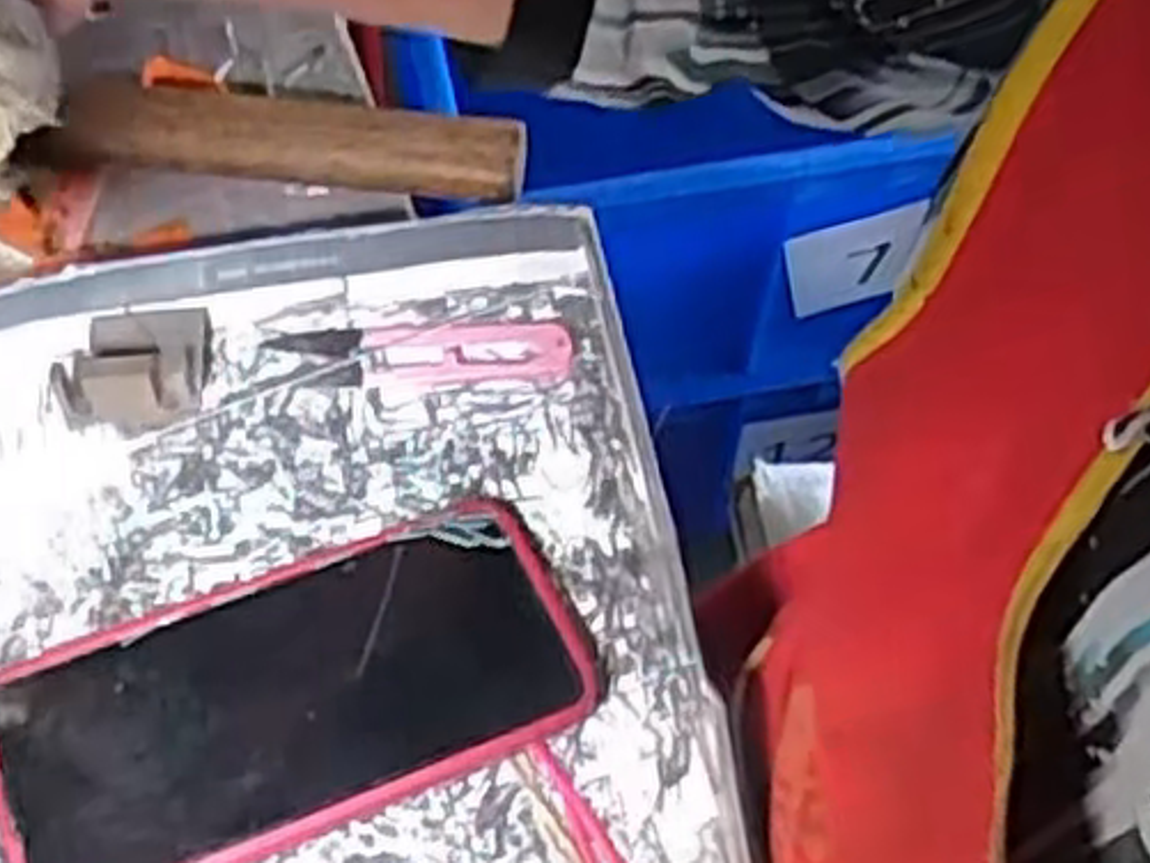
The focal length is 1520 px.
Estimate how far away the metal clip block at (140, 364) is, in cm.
48.9
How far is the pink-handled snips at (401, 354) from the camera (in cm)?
50.6
